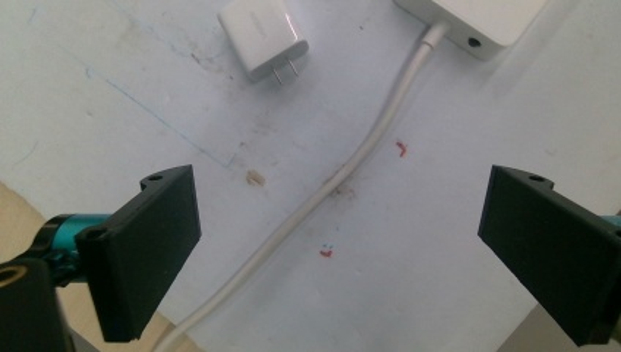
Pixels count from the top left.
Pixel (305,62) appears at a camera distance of 23.7 cm.
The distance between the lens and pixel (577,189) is 21.8 cm.
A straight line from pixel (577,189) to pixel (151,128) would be 31.8 cm long.
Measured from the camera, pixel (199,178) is 25.1 cm away.
